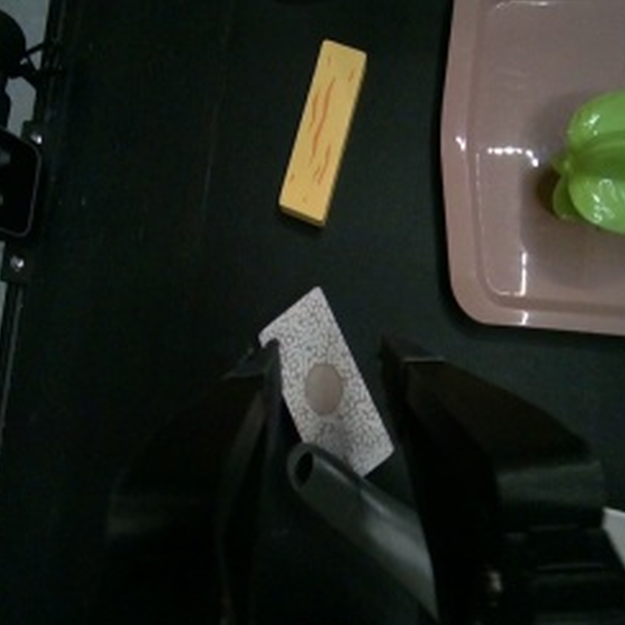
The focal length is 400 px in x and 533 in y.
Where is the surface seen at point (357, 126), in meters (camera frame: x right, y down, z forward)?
(0.028, -0.087, 0.250)

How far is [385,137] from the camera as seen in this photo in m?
0.25

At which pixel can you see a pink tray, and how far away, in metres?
(511, 224), 0.224 metres

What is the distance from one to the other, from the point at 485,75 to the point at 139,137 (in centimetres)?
22.3

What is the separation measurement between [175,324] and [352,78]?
0.518 ft

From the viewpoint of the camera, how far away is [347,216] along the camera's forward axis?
245 mm

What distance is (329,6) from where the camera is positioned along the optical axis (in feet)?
0.86

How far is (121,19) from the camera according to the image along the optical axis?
0.28m

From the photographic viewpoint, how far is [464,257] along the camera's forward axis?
221mm

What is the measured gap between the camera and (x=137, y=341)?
0.842 feet

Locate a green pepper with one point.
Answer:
[600, 162]

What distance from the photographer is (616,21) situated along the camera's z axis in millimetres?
228

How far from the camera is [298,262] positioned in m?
0.25

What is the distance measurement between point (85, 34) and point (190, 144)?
0.11 meters

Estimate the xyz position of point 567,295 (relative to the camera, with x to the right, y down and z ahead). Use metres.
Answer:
(0.138, -0.007, 0.215)

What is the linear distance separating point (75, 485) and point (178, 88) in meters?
0.20

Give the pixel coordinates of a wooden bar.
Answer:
(324, 131)
